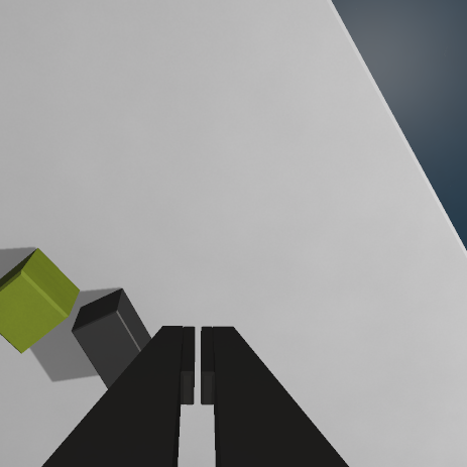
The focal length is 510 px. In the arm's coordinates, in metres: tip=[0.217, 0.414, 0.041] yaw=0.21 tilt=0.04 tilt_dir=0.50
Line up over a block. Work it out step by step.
Block: pixel (110, 334)
Going straight down, the gripper lands at: (187, 188)
Error right in the picture ≈ -0.031 m
Error up in the picture ≈ -0.054 m
Picture right, in the arm's axes = (cos(yaw), sin(yaw)) = (cos(0.21), sin(0.21)) = (0.978, 0.208)
Picture up, in the arm's axes = (-sin(yaw), cos(yaw)) = (-0.208, 0.978)
Move = error right × picture right + error up × picture up = -0.031 × (0.978, 0.208) + (-0.054) × (-0.208, 0.978) = (-0.019, -0.059) m
Target = tip + move = (0.217, 0.414) + (-0.019, -0.059) = (0.198, 0.355) m
Length of the move = √((-0.019)² + (-0.059)²) = 0.062 m
Lined up before the move (within 0.02 m)? 0.062 ≥ 0.02, so no
